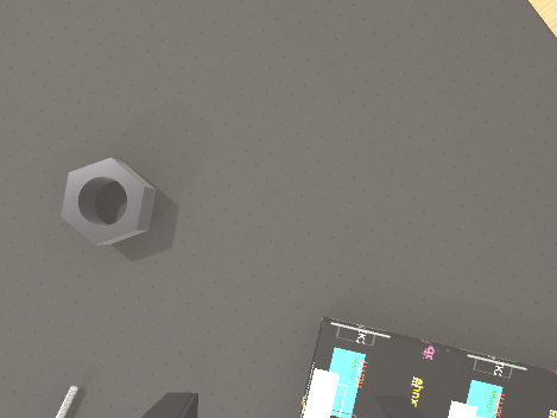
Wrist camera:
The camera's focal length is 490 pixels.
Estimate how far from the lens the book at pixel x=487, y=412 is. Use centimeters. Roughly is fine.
approx. 24 centimeters
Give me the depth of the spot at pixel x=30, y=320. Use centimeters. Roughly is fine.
approx. 27 centimeters
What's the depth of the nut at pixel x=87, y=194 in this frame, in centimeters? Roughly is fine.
approx. 26 centimeters
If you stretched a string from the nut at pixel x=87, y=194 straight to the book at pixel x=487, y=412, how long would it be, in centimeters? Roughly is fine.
approx. 23 centimeters
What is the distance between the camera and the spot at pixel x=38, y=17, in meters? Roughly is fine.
approx. 0.27 meters
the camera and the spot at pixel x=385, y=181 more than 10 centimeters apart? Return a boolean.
true
